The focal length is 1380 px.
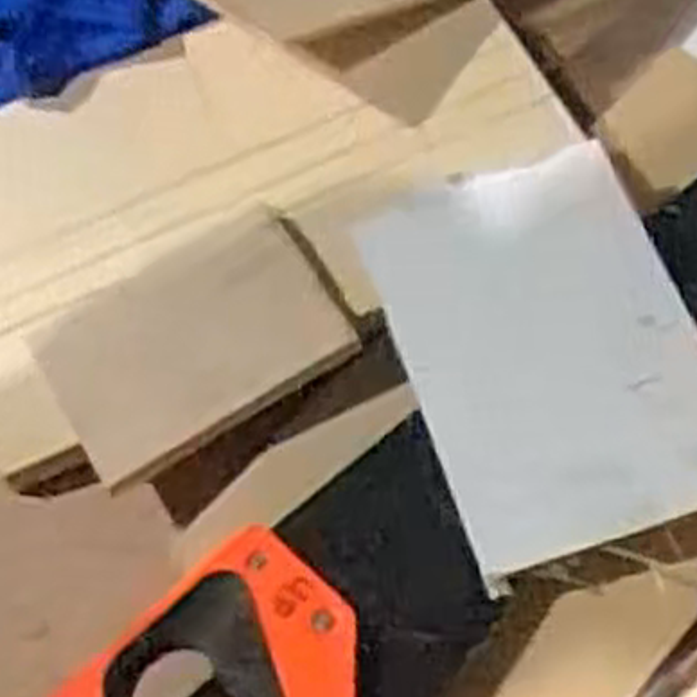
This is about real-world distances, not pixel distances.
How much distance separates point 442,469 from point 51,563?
6.92 inches

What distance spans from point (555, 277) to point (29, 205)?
0.27 metres

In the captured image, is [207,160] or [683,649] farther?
[207,160]

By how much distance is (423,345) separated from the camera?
0.61 meters

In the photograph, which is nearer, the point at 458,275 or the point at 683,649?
the point at 683,649

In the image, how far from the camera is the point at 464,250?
624mm

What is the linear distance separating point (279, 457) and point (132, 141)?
19.2 centimetres

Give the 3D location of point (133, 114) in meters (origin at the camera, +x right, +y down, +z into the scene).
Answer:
(-0.109, -0.119, 0.700)

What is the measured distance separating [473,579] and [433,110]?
23.3cm

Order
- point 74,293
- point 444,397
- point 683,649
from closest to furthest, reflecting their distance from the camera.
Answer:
1. point 683,649
2. point 444,397
3. point 74,293

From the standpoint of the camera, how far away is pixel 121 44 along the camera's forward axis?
0.72 meters

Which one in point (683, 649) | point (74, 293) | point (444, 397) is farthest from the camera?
point (74, 293)

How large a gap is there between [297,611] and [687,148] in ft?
0.93

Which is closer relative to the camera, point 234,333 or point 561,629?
point 561,629

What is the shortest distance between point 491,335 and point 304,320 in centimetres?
8.3

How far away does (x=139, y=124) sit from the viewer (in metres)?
0.70

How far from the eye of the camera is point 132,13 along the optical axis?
717 millimetres

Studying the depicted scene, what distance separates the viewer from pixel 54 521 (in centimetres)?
62.5

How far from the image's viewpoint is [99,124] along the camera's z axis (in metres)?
0.70

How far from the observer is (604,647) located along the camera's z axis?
548mm

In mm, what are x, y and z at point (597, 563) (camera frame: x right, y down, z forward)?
(99, 85, 553)

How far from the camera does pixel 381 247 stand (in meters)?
0.63

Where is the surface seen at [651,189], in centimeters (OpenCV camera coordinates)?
(14.4, -7.6, 65.0)
